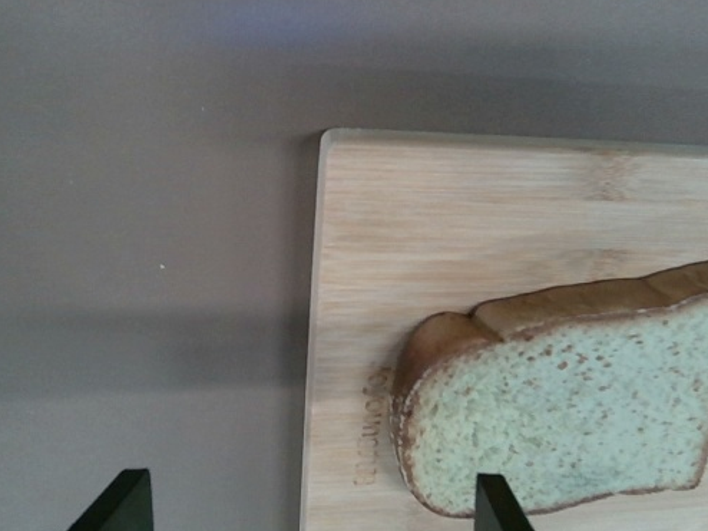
Query: Give the along-axis distance from the fingertip plane to the slice at pixel [585, 391]. Measure in metres. A rough figure will do.
Result: 0.06m.
Query: Give the along-axis distance from the fingertip plane to the cutting board at pixel [434, 221]. Measure in metres. A rough figure will do.
Result: 0.03m.
Query: Gripper-to-cutting board at pixel [434, 221] alignment offset, please. Measure in metres. A rough figure will do.
Result: 0.04m right, 0.08m up.
Query: Where does the slice at pixel [585, 391] lie vertically with respect to the gripper's line of approach, according to the wrist camera in metres? A rough figure will do.
Result: 0.01m up.
